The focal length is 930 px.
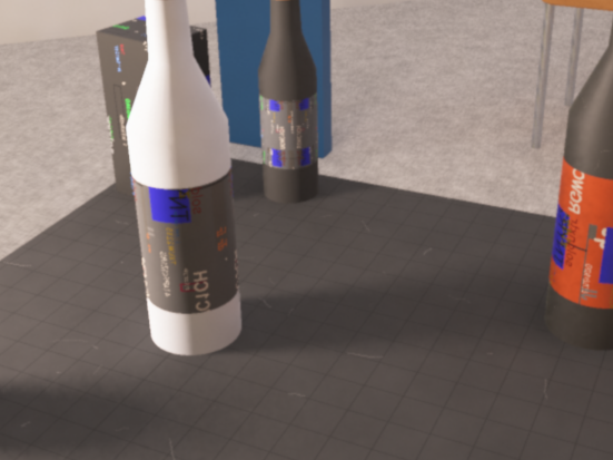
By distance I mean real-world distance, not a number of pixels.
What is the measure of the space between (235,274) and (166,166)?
12.1 cm

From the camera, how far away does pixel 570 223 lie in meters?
0.71

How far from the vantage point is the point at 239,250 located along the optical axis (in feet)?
2.96

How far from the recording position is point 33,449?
658mm

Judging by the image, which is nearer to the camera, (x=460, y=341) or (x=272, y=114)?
(x=460, y=341)

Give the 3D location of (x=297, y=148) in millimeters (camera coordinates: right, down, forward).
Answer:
(-9, -84, 957)

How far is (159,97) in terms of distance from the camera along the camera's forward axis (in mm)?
661

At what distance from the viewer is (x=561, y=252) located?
73.3cm

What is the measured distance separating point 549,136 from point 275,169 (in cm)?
202.3

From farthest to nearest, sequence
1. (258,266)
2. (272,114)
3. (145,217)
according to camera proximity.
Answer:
(272,114), (258,266), (145,217)

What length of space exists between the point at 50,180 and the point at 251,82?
0.64 meters

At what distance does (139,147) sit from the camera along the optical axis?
2.213 feet

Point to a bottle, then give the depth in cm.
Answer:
(183, 183), 67.9 cm

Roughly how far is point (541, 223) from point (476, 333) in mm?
211

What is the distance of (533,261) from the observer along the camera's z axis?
0.87 metres

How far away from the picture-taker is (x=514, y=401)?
69.4cm

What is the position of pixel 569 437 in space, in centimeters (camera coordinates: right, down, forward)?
(18.5, 14.6, 65.8)

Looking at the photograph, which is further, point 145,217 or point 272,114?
point 272,114
